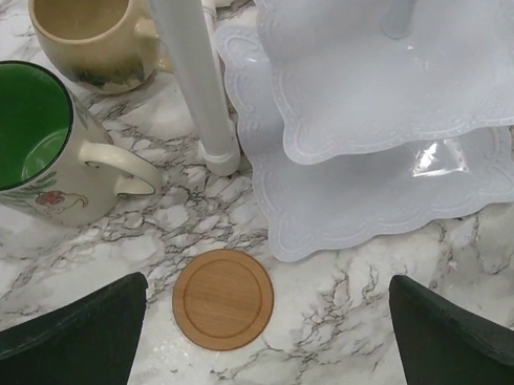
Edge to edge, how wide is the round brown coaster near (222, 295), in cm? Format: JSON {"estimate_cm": 8.9}
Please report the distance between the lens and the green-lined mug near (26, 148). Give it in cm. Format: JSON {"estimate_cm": 37.9}
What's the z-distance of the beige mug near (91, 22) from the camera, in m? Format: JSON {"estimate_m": 0.384}
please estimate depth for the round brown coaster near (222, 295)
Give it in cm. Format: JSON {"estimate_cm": 36.7}
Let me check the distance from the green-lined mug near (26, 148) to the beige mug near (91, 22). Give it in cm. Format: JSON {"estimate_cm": 13.3}
